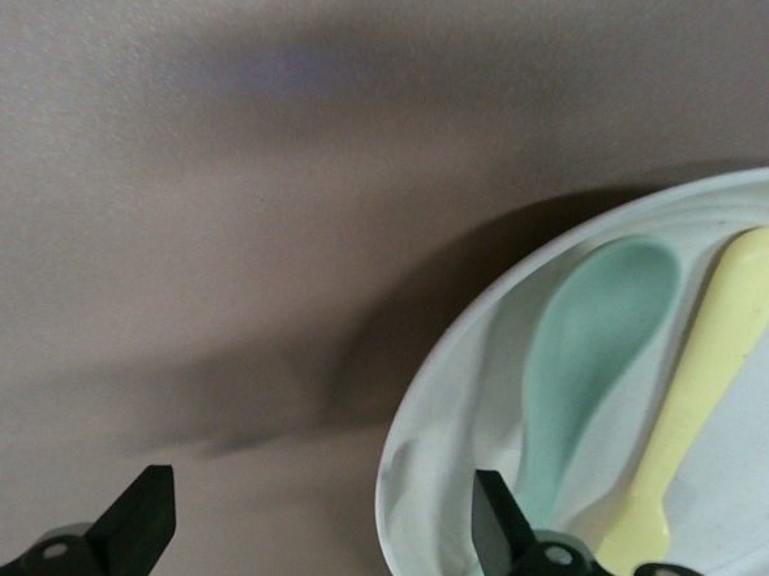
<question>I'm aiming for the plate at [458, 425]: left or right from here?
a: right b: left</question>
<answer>a: right</answer>
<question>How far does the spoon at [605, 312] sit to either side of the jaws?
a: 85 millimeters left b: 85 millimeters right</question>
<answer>b: 85 millimeters right</answer>
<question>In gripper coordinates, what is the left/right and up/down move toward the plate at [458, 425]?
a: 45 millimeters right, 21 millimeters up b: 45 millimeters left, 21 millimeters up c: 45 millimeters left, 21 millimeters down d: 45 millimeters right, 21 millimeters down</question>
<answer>a: 45 millimeters right, 21 millimeters up</answer>
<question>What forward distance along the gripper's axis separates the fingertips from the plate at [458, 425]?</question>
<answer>10 millimeters</answer>
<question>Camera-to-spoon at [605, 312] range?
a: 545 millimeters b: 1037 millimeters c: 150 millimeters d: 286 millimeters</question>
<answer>c: 150 millimeters</answer>
